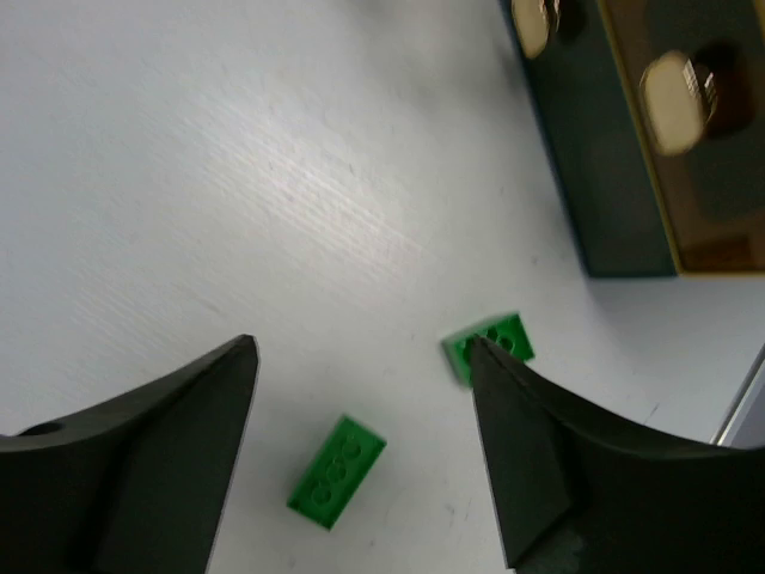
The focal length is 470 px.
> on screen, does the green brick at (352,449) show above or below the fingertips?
below
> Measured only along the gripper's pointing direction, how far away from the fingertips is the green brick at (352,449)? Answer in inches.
1.0 in
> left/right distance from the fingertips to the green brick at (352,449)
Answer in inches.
left by 0.5 in
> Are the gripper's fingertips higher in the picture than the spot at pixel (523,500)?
yes
